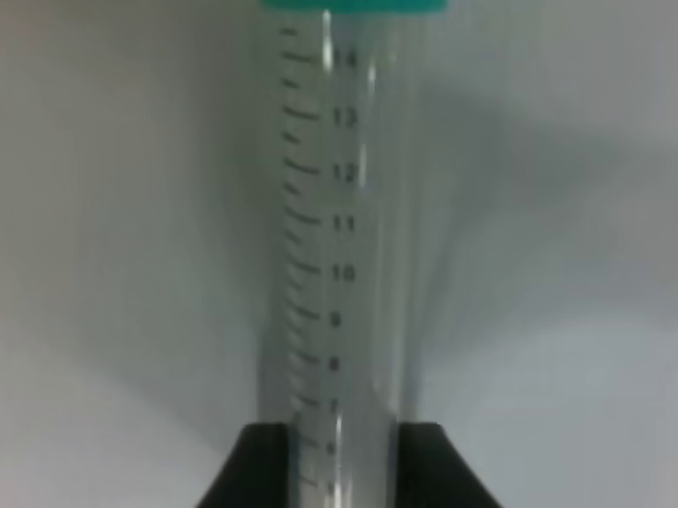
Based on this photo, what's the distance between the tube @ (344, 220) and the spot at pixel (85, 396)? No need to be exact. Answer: Around 5 centimeters.
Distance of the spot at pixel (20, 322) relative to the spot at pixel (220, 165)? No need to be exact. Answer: Around 4 centimeters.
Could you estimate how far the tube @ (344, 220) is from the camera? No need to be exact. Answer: Around 11 centimeters.
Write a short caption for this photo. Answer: Clear graduated tube between black gripper fingers
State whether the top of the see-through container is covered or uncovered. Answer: Covered
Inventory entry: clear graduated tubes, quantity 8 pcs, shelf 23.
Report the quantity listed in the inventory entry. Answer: 8 pcs
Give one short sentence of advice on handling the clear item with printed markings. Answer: Grip it gently and keep it upright so that nothing spills if it's opened.
